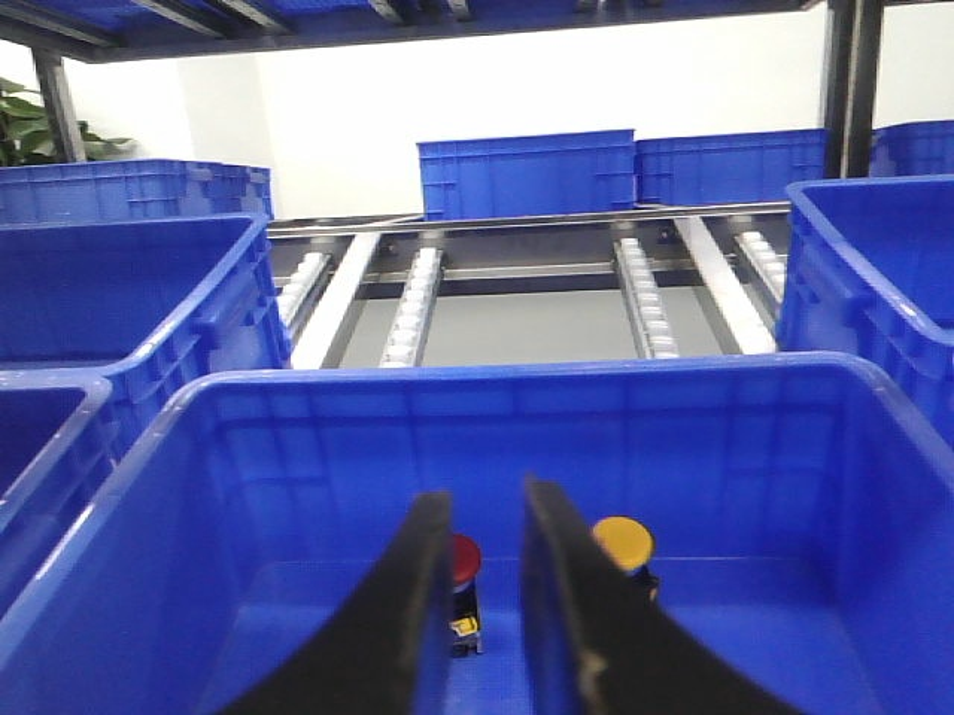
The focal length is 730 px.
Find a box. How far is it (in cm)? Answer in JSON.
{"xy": [731, 167], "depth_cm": 162.6}
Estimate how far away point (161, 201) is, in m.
1.48
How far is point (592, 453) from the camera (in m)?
0.47
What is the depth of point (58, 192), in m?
1.49
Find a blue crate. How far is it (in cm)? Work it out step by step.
Location: (555, 172)
Endpoints: (422, 183), (633, 169)
Size in pixels = √((633 − 422)² + (183 − 169)²) = 211 px
Real size ≈ 40.3 cm
Depth = focal length × real size ÷ size in pixels = 730 × 40.3 ÷ 211 = 139.4 cm
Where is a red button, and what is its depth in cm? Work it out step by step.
Location: (465, 550)
Endpoints: (467, 536), (467, 581)
Size in pixels = 581 − 536 = 45 px
Real size ≈ 2.8 cm
Depth = focal length × real size ÷ size in pixels = 730 × 2.8 ÷ 45 = 45.4 cm
